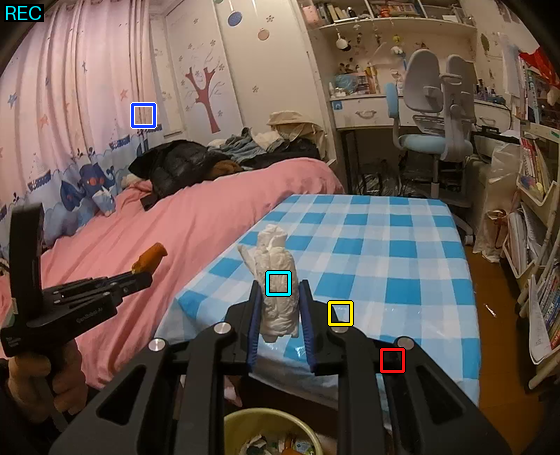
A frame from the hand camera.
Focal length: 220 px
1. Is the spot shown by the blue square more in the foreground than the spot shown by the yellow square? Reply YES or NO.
NO
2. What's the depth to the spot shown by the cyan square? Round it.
4 inches
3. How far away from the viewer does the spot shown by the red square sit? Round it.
2 inches
